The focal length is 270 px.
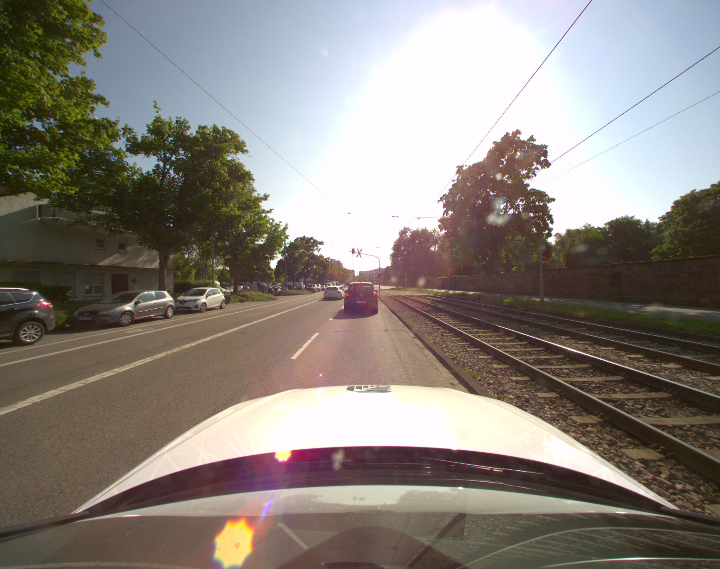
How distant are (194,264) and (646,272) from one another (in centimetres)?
4049

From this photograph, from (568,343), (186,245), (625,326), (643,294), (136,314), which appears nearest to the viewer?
(568,343)

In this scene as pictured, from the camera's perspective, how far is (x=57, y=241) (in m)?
18.3

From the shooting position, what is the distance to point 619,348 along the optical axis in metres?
6.15

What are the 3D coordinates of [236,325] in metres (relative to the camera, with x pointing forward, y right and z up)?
(10.12, -4.83, -1.58)

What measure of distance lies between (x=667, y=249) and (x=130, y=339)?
68556mm

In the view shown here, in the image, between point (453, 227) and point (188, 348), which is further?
point (453, 227)

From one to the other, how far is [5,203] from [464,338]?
85.7ft

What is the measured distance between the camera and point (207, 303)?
693 inches

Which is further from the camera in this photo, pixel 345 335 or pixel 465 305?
pixel 465 305

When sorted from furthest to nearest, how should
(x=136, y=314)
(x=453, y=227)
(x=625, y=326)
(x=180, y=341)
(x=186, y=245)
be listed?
(x=453, y=227), (x=186, y=245), (x=136, y=314), (x=625, y=326), (x=180, y=341)

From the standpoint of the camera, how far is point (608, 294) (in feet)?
51.5

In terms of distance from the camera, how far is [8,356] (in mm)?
6608

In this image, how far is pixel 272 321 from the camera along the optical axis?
11044 millimetres

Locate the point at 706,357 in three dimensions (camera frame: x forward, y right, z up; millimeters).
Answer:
(5482, 6941, -1490)

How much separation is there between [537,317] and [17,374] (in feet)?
49.3

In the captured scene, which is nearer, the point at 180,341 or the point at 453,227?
the point at 180,341

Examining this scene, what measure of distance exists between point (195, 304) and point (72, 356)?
11.0 metres

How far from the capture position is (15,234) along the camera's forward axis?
53.4 ft

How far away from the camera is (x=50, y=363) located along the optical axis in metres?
5.47

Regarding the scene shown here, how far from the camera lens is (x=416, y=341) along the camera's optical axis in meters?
7.25

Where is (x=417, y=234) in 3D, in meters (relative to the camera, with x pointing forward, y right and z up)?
(76.44, 14.99, 13.54)

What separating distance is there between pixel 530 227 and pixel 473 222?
21.7 ft
